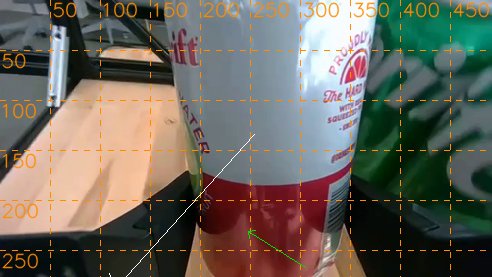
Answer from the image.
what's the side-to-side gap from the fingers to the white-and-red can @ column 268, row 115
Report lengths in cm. 0.6 left
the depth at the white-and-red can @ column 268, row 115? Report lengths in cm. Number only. 6.2
